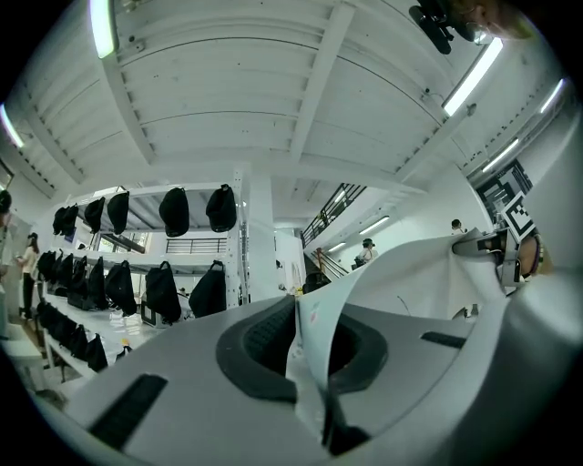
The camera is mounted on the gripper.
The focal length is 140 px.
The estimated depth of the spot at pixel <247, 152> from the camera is 1.48 m.
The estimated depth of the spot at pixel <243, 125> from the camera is 1.23 m.
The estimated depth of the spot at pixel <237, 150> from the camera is 1.45 m.
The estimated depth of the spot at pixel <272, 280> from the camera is 1.03 m.
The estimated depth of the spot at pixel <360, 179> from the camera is 1.90 m.
